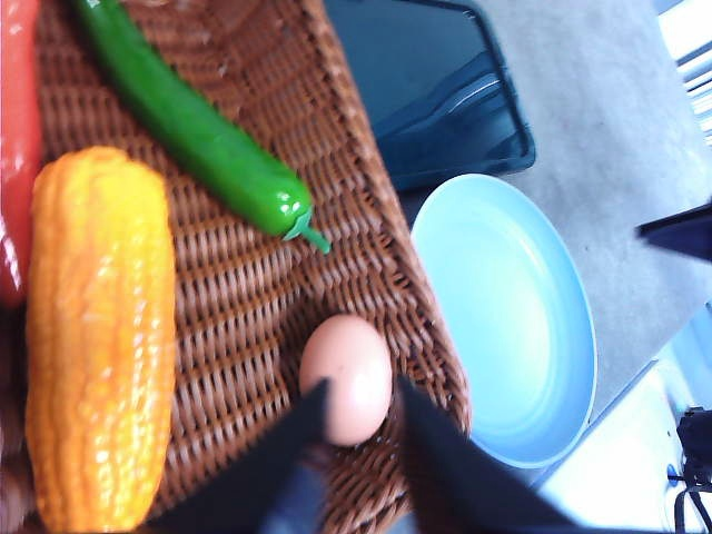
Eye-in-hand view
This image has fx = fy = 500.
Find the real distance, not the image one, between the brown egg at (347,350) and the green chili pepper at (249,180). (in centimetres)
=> Around 8.9 centimetres, point to point.
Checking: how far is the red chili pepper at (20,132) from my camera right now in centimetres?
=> Around 17.8 centimetres.
